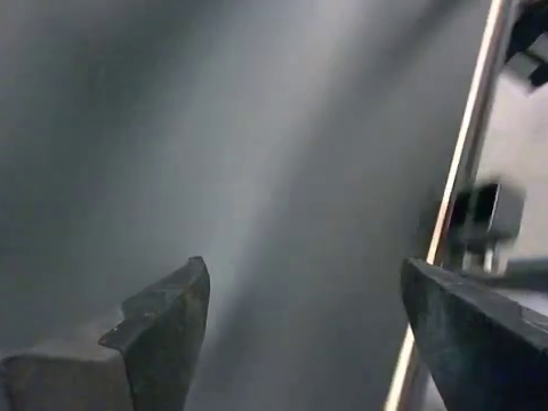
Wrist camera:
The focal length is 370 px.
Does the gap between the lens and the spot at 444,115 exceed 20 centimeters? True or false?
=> True.
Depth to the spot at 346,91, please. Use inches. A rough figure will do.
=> Roughly 13 inches.
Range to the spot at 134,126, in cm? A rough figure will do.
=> Roughly 26 centimeters.
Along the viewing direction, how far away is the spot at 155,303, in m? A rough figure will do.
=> Roughly 0.08 meters.
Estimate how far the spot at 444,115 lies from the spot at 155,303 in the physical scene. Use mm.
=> Roughly 342 millimeters.
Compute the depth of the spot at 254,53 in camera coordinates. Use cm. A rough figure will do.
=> Roughly 31 centimeters.
